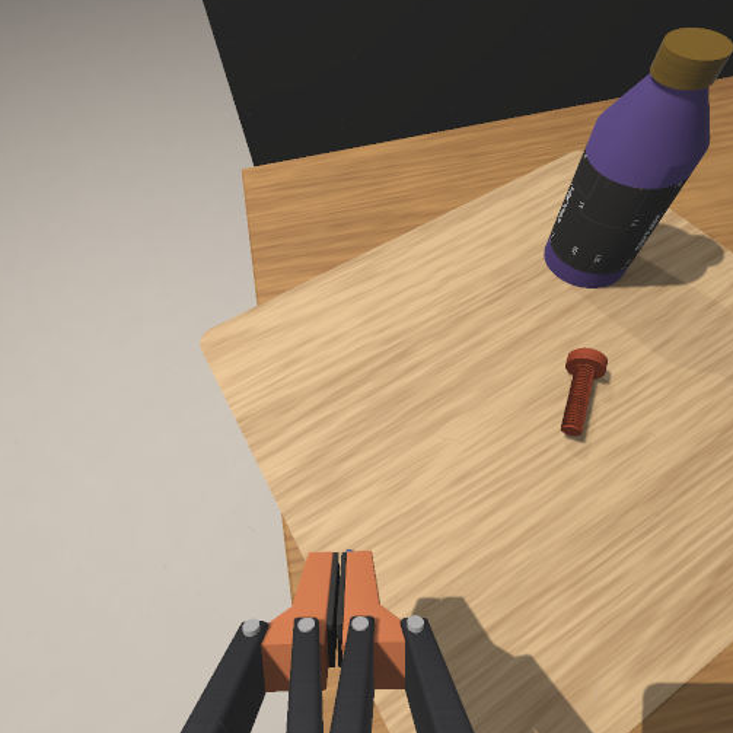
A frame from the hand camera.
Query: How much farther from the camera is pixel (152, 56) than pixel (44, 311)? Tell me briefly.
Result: 0.639 metres more distance.
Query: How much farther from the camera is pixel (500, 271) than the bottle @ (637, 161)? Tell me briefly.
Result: 0.095 metres more distance.
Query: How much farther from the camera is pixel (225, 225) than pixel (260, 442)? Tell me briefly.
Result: 1.010 metres more distance.
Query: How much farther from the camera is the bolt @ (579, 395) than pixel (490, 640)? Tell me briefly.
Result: 0.045 metres more distance.
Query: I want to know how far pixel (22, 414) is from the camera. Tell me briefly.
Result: 1.008 metres from the camera.
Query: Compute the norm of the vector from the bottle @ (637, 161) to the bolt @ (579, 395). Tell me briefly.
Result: About 0.129 metres apart.
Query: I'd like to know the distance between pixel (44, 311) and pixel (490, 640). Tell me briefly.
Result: Around 1.340 metres, point to point.
